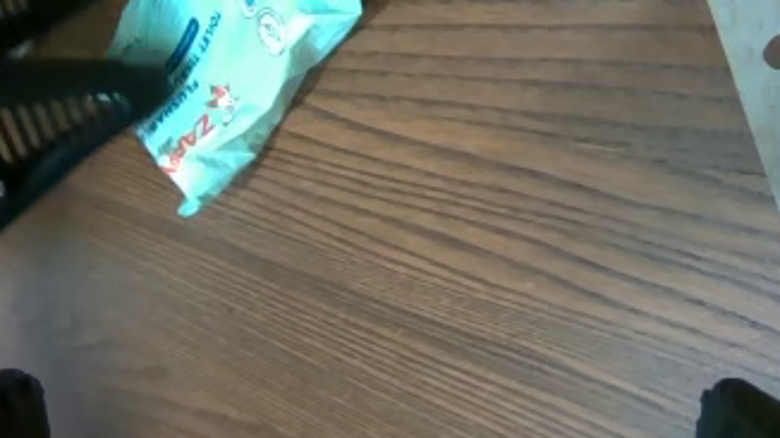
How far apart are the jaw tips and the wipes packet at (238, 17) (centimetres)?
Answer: 17.0 cm
